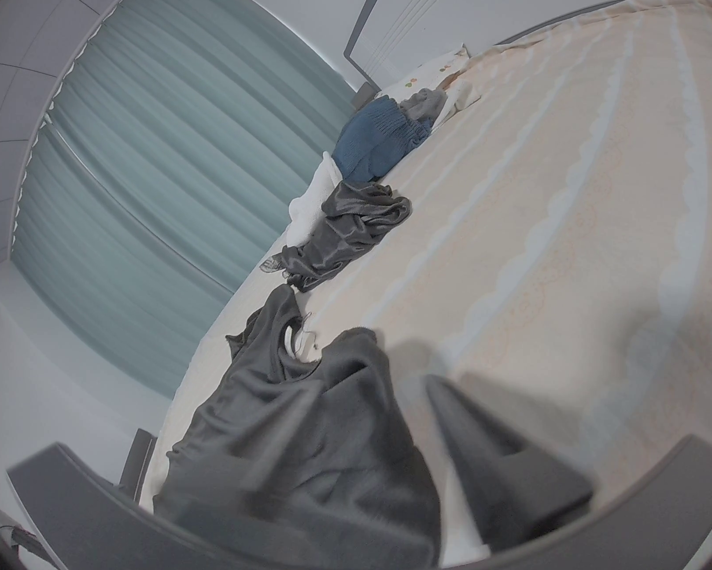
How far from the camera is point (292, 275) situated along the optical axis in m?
0.349

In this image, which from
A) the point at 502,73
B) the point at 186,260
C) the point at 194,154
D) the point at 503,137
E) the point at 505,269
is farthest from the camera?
the point at 186,260

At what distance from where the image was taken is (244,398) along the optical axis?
0.184 meters

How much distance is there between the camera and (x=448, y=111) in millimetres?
323

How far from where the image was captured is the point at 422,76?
522 millimetres

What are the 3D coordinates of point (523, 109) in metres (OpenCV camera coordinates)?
(0.192, -0.199, 0.176)

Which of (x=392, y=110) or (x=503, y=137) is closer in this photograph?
(x=503, y=137)

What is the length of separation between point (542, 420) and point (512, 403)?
0.047 feet

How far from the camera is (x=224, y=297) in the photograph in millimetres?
1666

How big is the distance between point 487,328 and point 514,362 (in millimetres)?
23

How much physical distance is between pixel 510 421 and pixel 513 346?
0.033 m

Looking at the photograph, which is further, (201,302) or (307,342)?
(201,302)

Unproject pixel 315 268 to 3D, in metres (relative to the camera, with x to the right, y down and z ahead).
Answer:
(-0.055, -0.022, 0.306)

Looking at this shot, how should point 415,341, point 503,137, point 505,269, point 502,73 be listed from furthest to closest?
point 502,73
point 503,137
point 415,341
point 505,269

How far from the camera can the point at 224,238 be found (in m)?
1.486

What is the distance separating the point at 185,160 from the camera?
1.188 meters

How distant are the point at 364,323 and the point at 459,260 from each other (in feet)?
0.296

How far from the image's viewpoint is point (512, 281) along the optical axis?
108 millimetres

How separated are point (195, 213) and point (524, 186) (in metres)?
1.800

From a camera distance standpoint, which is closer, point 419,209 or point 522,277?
point 522,277

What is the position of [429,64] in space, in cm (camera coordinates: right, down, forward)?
(23.5, -72.0, 52.5)

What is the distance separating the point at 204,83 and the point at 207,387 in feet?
5.747

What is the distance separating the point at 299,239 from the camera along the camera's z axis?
362 mm
